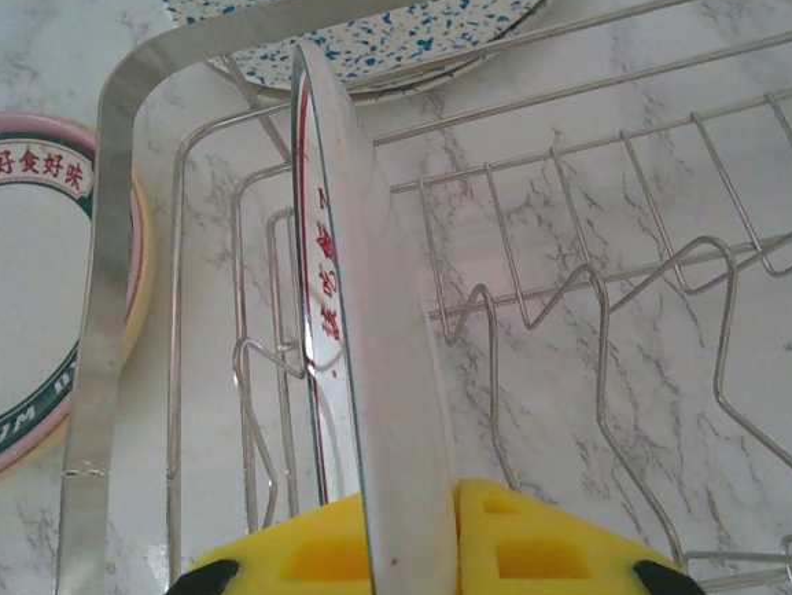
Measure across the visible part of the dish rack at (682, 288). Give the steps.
Physical size ≈ 19.4 cm
Endpoints: (635, 126), (768, 583)
Size in pixels = √((768 − 635)² + (583 − 126)²) = 476 px
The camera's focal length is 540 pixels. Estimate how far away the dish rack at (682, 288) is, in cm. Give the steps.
Depth = focal length × physical size / size in pixels = 540 × 19.4 / 476 = 22.0 cm
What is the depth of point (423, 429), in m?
0.071
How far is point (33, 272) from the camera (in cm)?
27.2
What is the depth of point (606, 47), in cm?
27.3
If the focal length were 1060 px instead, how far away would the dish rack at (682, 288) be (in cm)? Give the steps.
Depth = focal length × physical size / size in pixels = 1060 × 19.4 / 476 = 43.2 cm
